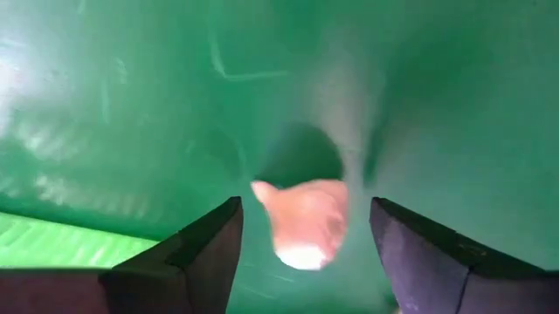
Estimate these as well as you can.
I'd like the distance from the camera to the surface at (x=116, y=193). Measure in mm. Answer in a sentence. The z-distance from the camera to the surface at (x=116, y=193) is 135 millimeters.
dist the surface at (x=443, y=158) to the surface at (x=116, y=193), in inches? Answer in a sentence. The estimated distance from the surface at (x=116, y=193) to the surface at (x=443, y=158) is 5.9 inches.
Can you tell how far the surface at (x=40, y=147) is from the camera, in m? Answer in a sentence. From the viewpoint of this photo, the surface at (x=40, y=147) is 0.119 meters away.
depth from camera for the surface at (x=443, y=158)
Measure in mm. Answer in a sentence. Seen from the camera, the surface at (x=443, y=158) lies at a depth of 118 millimeters.
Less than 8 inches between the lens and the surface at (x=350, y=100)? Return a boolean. True
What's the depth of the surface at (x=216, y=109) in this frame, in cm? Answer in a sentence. The camera is separated from the surface at (x=216, y=109) by 10.6 centimeters.
